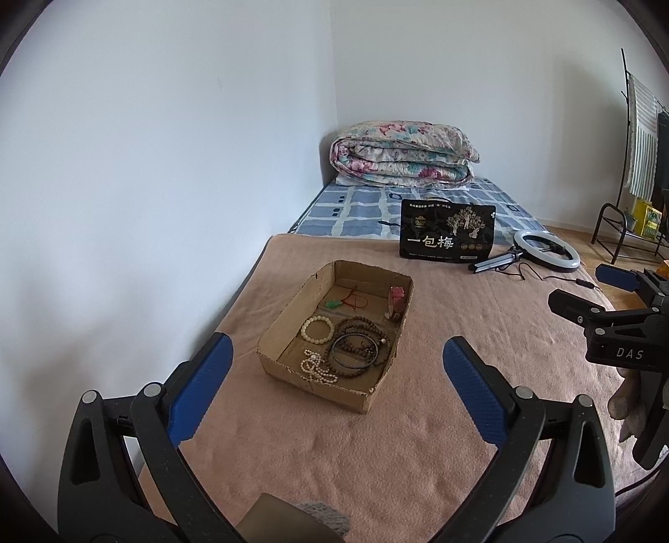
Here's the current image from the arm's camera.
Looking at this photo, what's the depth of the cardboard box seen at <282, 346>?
Approximately 387 mm
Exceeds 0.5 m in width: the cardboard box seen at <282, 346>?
Nope
